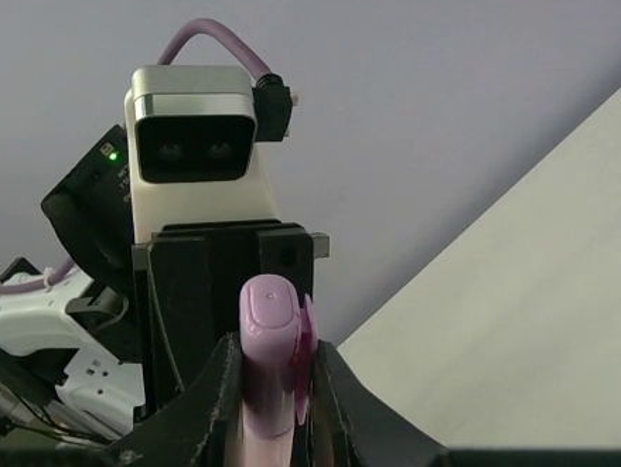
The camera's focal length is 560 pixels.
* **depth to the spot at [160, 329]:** 19 centimeters.
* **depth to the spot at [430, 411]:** 59 centimeters.
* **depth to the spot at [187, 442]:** 8 centimeters.
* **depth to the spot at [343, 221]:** 82 centimeters.
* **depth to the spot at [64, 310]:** 39 centimeters.
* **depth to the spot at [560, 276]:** 60 centimeters.
